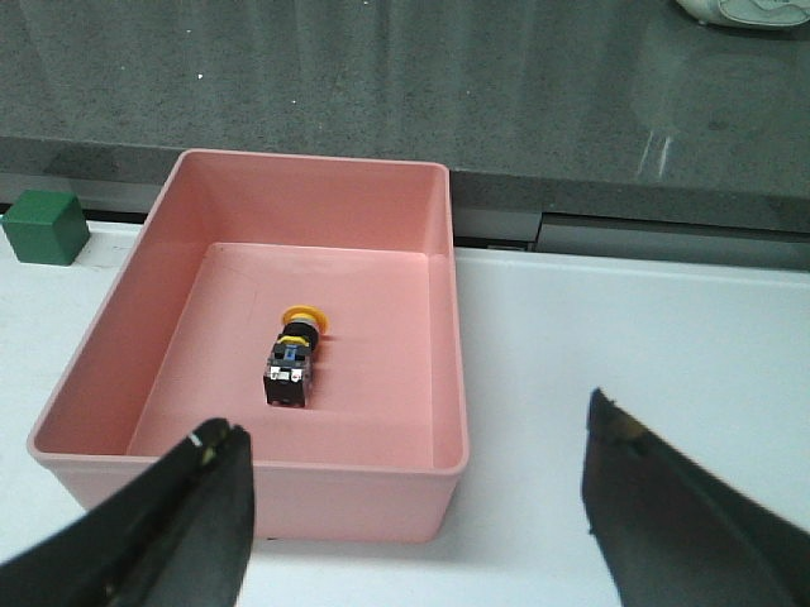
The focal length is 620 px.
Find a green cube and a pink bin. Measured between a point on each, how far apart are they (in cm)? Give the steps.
Green cube: pixel (46, 230), depth ≈ 56.1 cm
Pink bin: pixel (251, 234), depth ≈ 61.4 cm
Difference across the image ≈ 16.9 cm
Depth difference = 61.4 - 56.1 = 5.3 cm
Straight-line distance = sqrt(difference across the image^2 + depth difference^2) = sqrt(16.9^2 + 5.3^2) = 17.7 cm
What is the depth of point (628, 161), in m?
0.609
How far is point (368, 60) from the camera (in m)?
0.745
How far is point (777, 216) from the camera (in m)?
0.594
